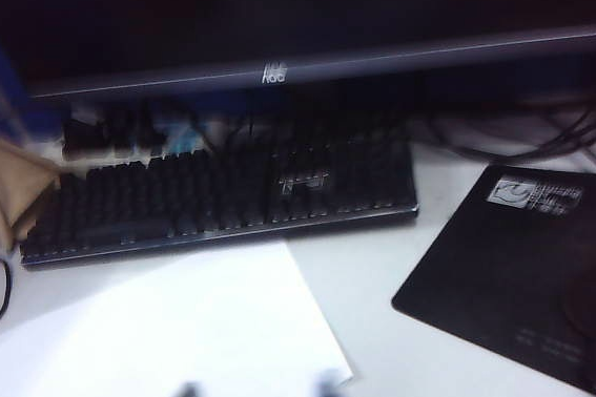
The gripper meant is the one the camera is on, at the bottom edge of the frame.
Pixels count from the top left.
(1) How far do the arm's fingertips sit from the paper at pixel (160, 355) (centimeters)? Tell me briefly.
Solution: Estimated at 34.2 cm.
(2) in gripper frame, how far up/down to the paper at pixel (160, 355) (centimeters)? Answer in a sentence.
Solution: It's 24.2 cm down.
